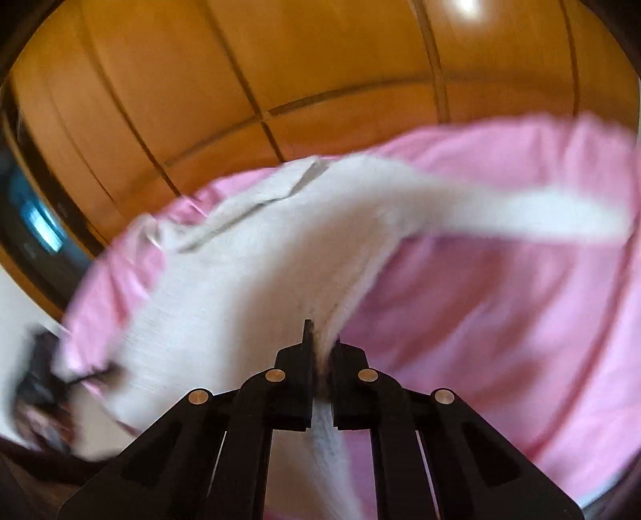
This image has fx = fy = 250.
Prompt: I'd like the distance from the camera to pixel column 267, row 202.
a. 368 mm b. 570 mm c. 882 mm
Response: a

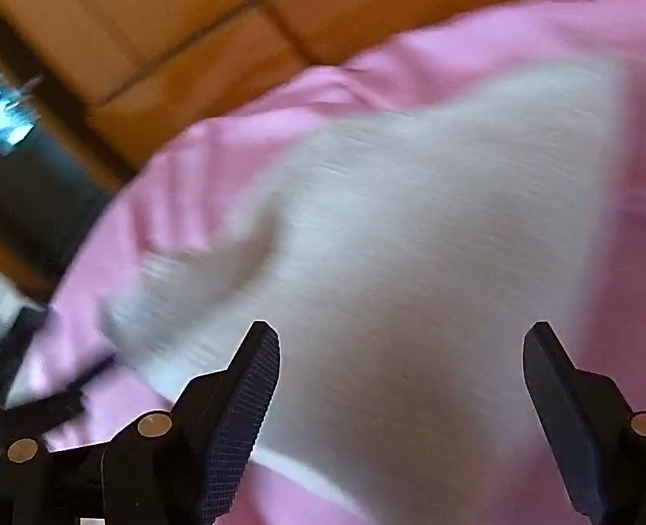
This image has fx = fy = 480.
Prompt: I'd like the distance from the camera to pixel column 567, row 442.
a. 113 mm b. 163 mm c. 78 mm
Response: c

